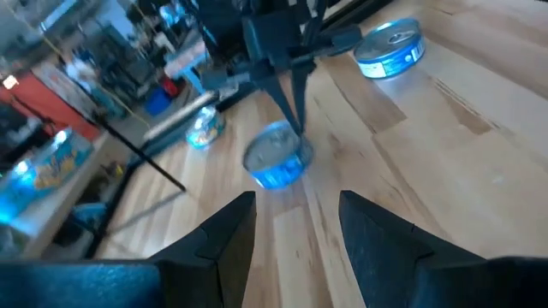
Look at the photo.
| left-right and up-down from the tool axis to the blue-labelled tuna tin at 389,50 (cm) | right by 13.0 / up by 6.2 |
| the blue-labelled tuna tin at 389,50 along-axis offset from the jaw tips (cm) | 27.2 |
